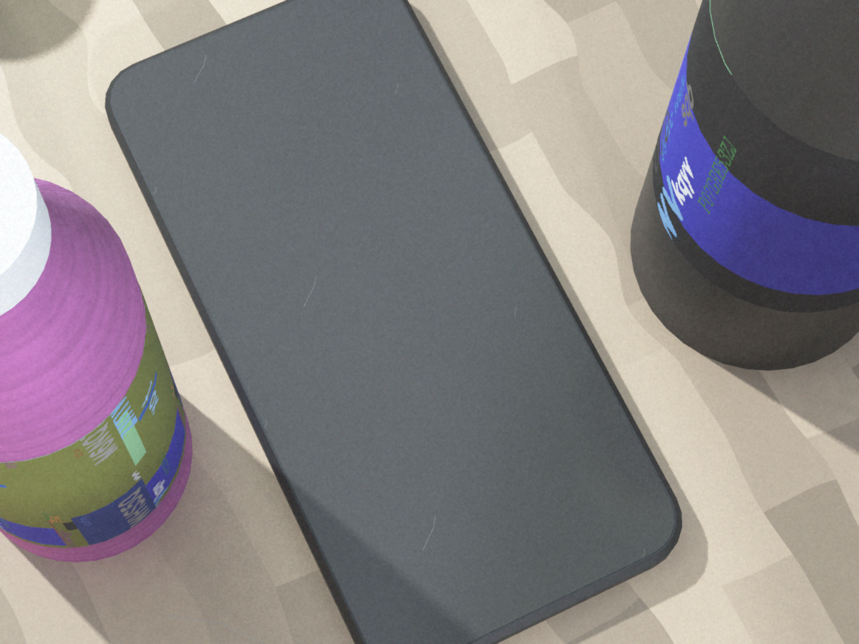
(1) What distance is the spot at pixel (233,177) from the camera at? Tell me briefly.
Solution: Close to 17.0 inches.
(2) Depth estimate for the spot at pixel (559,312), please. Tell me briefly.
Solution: Close to 16.6 inches.
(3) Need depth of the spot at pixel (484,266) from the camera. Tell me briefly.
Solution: Estimated at 16.8 inches.
